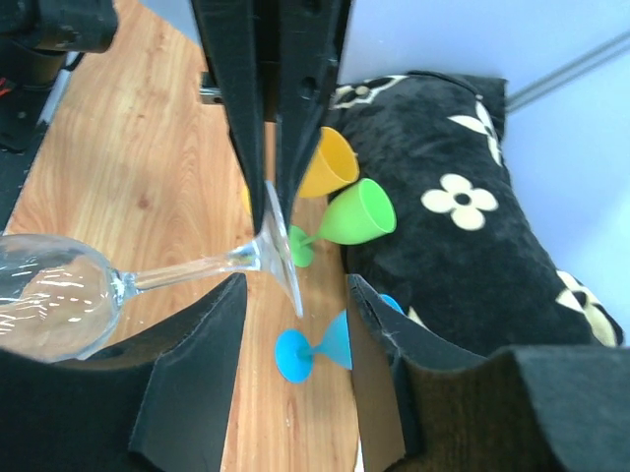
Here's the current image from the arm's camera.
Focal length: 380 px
To center on the green goblet, the arm must translate right.
Depth-wise, along the approach, the green goblet lies in front of the fingers by 27.5 cm.
